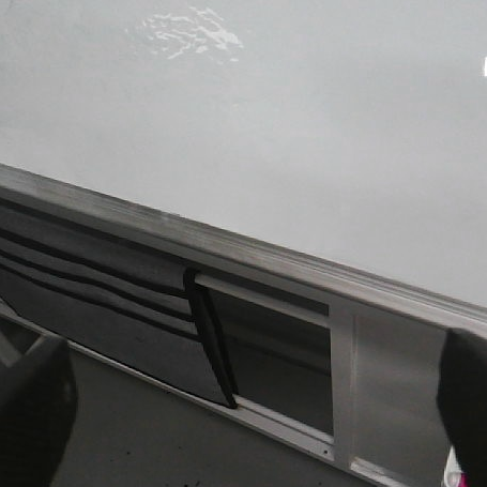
Prompt: Could you tell me how far to the left or right the board seen at x=343, y=121 is from the fingers (millimetres)? Positive means right.
Response: 50

Prompt: Along the gripper's pointing direction, would the board seen at x=343, y=121 lie beyond a 300 millimetres advance? (yes/no)
Response: no

